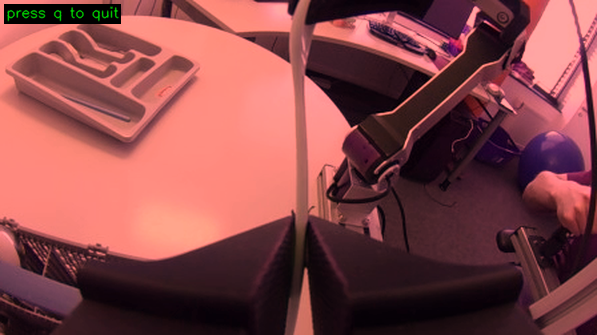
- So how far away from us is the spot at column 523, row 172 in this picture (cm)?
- 224.9 cm
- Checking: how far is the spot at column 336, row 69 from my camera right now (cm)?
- 227.2 cm
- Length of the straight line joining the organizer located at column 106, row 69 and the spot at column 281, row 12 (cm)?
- 87.9 cm
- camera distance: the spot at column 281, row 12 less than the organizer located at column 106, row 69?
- no
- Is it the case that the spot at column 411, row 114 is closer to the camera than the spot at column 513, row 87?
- yes
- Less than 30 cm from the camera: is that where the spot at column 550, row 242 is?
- no
